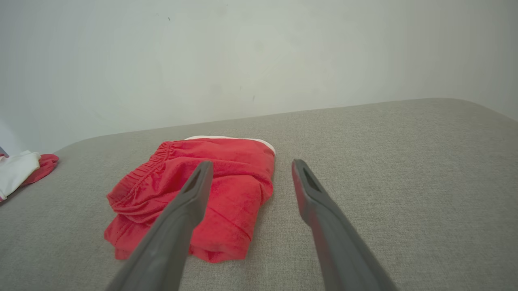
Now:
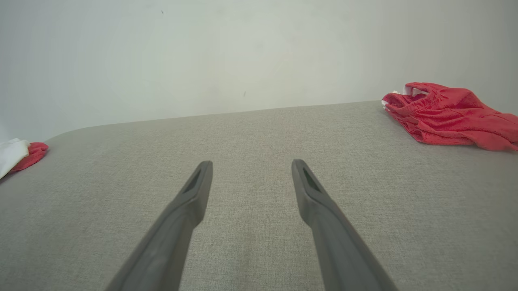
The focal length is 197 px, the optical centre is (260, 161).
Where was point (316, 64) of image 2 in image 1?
[327, 65]
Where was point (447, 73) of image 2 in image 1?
[464, 70]
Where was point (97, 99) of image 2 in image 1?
[106, 108]
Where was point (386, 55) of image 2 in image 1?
[400, 53]
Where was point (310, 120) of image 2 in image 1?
[326, 125]
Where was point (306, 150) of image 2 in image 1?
[326, 158]
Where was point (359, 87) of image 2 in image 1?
[372, 87]
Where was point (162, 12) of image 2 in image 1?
[168, 19]
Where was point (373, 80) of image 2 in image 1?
[387, 79]
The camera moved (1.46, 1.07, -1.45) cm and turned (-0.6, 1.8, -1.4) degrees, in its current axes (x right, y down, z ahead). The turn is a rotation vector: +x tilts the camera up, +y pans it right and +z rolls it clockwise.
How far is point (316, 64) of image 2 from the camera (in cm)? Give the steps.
Match in image 1: (327, 65)
Lens distortion: small
With the camera's turn undone = (327, 65) rotated by (0.6, -1.8, 1.4) degrees = (323, 65)
Parallax in x = 323 - 316 = 7 px, too small to triangulate
Depth ≈ 55.6 cm
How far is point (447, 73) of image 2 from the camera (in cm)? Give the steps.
Match in image 1: (464, 70)
Lens distortion: too large to triangulate
Depth ≈ 52.6 cm
